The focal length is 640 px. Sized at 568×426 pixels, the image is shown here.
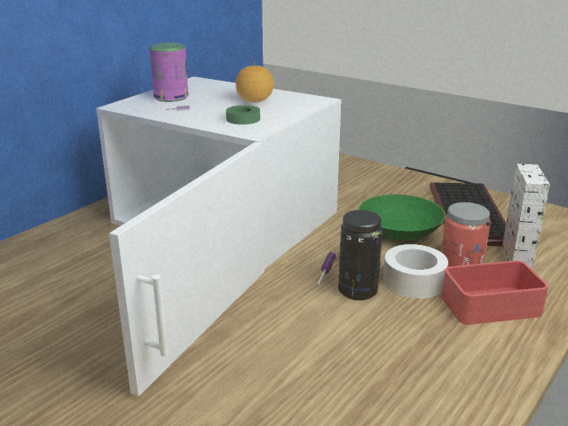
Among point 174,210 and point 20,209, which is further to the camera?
point 20,209

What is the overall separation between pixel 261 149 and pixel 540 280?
1.711ft

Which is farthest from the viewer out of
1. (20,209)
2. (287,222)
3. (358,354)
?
(20,209)

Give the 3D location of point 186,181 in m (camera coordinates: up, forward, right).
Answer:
(0.078, 1.582, -0.242)

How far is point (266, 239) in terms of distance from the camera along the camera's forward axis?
1.205 m

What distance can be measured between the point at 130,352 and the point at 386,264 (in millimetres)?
498

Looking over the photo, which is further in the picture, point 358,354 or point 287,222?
point 287,222

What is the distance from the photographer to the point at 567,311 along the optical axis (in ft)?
3.596

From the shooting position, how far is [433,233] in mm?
1357

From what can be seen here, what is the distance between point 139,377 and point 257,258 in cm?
35.1

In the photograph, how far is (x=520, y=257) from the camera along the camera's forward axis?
1.194m

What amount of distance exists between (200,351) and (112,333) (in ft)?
0.513

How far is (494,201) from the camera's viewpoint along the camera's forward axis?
150.3cm

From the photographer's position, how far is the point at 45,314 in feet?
3.563

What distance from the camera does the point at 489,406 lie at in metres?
0.889

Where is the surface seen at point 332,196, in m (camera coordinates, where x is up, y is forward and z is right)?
(0.036, 1.415, 0.107)

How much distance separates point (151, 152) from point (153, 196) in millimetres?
108

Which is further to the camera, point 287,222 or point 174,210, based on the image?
point 287,222

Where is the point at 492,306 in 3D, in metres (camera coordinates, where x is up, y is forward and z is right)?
(-0.154, 1.054, 0.341)

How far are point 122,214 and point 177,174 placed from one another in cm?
19.3

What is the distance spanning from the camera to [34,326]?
3.463ft

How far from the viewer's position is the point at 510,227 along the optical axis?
1229 mm

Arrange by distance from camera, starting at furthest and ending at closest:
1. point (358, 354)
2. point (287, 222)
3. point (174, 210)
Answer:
1. point (287, 222)
2. point (358, 354)
3. point (174, 210)
